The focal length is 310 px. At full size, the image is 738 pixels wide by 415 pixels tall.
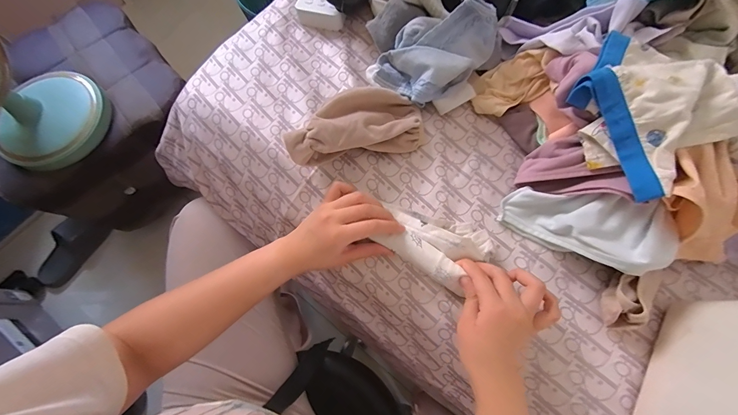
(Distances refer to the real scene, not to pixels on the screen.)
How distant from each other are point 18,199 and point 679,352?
1.048 metres

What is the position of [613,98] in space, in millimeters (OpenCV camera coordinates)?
(240, -107, 308)

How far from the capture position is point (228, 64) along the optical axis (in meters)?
0.476

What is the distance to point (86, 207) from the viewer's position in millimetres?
708

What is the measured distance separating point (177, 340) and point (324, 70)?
1.306ft

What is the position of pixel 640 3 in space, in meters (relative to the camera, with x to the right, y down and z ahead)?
(0.292, -0.219, 0.337)

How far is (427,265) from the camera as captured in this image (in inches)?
14.46

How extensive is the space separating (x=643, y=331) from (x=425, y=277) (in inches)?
9.85

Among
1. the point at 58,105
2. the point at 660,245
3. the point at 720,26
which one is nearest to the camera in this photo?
the point at 660,245

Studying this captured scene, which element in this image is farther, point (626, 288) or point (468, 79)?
point (468, 79)

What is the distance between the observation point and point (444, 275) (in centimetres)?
36.3

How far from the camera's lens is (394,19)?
1.397ft

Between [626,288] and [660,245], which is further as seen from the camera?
[626,288]

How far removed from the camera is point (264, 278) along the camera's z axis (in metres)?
0.374

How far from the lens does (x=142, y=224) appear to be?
87.1cm

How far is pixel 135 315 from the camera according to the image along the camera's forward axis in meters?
0.348

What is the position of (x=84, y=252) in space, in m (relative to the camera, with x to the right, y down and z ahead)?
(-0.817, 0.129, 0.900)

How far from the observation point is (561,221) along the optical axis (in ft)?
1.182

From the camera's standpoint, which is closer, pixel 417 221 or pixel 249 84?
pixel 417 221

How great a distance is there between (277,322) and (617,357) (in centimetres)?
47.4

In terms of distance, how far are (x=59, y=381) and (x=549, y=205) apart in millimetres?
493

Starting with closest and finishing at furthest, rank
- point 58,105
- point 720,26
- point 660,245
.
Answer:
1. point 660,245
2. point 720,26
3. point 58,105

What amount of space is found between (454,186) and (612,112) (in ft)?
0.580
